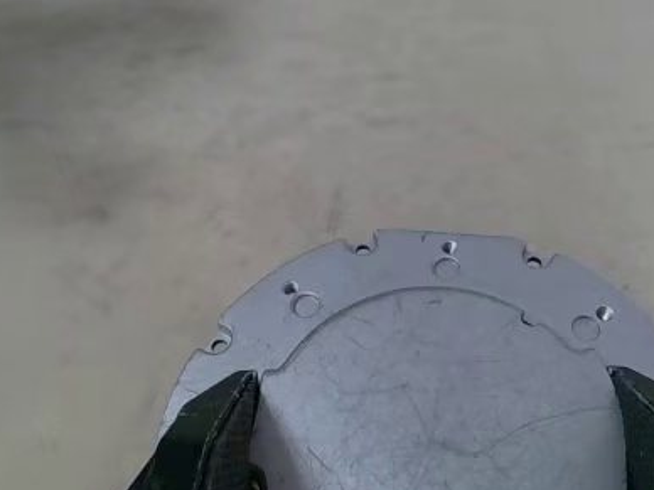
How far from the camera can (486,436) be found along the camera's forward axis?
0.094 m

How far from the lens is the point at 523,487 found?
0.291 ft

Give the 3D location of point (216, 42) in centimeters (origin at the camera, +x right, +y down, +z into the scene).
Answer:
(-4.0, -7.4, 25.2)

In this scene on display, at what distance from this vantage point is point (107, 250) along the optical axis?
0.195m

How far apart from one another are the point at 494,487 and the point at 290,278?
0.162 feet

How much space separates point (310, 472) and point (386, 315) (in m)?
0.028

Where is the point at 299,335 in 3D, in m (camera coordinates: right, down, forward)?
(-0.004, 0.015, 0.109)

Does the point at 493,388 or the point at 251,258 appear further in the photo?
the point at 251,258

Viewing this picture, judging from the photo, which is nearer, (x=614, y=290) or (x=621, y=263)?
(x=614, y=290)

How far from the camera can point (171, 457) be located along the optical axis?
0.256ft

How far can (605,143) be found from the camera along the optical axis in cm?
18.6

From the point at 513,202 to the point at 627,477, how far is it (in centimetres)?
10.1

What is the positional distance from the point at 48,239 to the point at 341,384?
0.437 ft

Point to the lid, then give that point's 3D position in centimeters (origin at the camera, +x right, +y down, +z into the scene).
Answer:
(440, 448), at (1.7, 3.0, 9.3)

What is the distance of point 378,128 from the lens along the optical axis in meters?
0.208

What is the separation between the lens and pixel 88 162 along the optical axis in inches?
8.72

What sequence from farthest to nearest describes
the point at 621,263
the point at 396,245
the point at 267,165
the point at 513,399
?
the point at 267,165 > the point at 621,263 > the point at 396,245 > the point at 513,399

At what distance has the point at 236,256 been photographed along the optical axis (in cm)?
18.4
